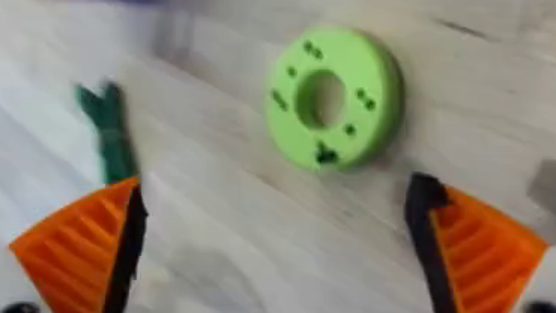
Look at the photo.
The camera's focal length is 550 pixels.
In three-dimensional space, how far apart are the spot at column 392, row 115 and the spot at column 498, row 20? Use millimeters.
That's roughly 72 millimeters.

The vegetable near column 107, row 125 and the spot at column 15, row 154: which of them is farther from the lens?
That's the spot at column 15, row 154.

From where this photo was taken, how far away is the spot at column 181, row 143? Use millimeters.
I'd say 439 millimeters.

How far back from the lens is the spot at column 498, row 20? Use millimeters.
It's roughly 285 millimeters from the lens.

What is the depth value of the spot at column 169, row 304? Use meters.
The camera is 0.45 meters from the spot at column 169, row 304.

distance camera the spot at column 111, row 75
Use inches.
Roughly 20 inches from the viewpoint.

